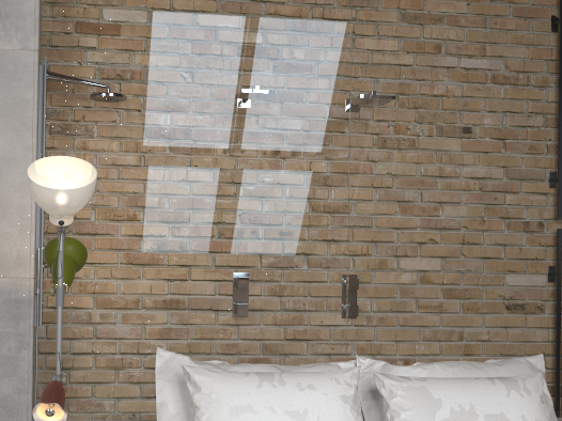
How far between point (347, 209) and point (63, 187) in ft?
4.35

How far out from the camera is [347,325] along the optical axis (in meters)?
4.28

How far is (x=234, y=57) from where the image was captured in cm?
425

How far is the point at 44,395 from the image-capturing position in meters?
3.47

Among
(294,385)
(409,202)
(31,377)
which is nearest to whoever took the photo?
(294,385)

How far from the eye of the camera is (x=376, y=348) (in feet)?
14.1

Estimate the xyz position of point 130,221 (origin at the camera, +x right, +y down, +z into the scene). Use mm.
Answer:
(-654, 48, 4096)

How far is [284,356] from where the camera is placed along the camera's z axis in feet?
13.8

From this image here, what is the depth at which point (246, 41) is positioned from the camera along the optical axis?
4.26m

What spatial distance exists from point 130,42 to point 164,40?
15 centimetres

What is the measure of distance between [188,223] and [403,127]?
42.6 inches

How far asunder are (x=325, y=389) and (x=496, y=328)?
113cm

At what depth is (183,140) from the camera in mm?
4170

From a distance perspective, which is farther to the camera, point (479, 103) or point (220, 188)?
point (479, 103)

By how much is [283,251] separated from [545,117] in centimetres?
140

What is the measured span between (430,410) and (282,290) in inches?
34.4

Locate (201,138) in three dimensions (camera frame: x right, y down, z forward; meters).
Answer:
(-0.35, -0.32, 4.19)

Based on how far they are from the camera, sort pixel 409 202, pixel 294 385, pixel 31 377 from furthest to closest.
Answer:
pixel 409 202 → pixel 31 377 → pixel 294 385

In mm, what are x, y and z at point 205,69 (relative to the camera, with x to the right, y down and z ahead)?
(-335, -620, 4215)

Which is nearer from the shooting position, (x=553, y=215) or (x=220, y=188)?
(x=220, y=188)

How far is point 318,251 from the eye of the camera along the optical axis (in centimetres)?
428

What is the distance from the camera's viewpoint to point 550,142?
4.56 metres

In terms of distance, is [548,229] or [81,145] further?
[548,229]
